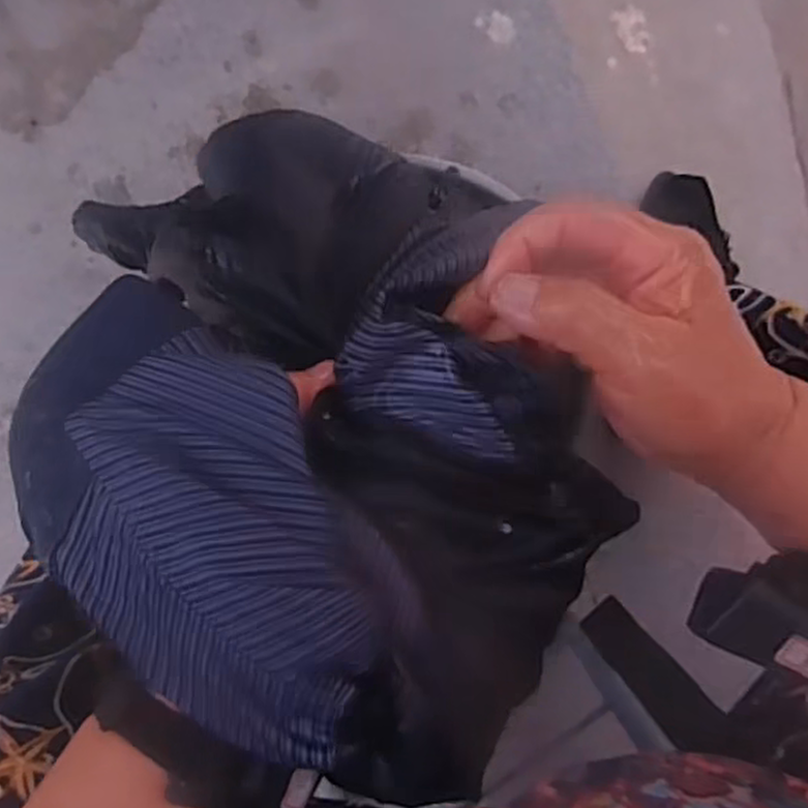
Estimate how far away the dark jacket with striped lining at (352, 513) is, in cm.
31.6
